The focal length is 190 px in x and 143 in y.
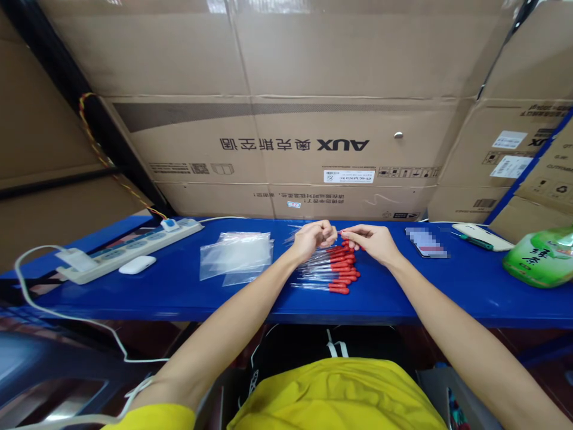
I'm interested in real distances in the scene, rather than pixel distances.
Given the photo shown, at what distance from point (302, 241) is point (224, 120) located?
1.412 ft

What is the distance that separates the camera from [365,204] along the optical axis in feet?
1.92

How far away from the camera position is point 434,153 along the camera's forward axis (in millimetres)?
436

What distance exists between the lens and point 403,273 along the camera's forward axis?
31.8cm

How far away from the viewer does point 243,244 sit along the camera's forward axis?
552mm

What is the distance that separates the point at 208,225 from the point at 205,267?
0.754 ft

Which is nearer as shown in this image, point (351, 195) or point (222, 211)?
point (351, 195)

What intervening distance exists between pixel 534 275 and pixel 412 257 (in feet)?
0.77

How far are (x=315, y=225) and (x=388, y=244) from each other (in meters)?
0.16

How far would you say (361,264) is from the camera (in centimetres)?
43.4

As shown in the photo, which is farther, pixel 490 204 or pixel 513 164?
pixel 490 204

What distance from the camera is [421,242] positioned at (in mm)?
483

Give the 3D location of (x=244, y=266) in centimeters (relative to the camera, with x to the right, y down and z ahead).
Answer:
(-9.2, 15.8, 46.7)

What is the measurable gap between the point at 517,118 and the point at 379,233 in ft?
1.66

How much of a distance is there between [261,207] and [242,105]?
0.36 meters

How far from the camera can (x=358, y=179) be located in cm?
52.9

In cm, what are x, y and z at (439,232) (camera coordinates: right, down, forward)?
(47.9, 7.2, 51.6)

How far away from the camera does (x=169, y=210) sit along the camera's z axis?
2.543 ft

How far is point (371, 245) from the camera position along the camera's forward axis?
361 millimetres

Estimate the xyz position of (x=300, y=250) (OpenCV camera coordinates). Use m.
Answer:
(0.030, 0.094, 0.380)
